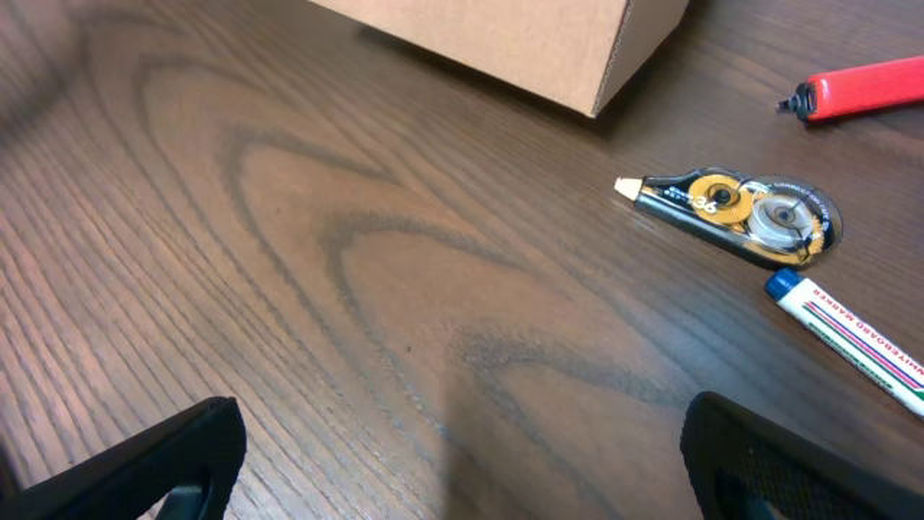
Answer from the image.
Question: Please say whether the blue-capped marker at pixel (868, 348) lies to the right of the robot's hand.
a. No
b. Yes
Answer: b

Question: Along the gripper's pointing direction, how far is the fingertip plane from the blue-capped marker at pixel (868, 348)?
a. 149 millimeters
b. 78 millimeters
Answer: b

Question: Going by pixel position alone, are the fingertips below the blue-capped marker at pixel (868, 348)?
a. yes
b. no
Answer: a

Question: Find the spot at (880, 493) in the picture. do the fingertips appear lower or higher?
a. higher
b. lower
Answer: a

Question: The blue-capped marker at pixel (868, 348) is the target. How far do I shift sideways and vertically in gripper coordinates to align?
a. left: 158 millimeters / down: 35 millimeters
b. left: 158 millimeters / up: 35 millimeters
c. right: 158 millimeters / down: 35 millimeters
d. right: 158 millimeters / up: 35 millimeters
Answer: c

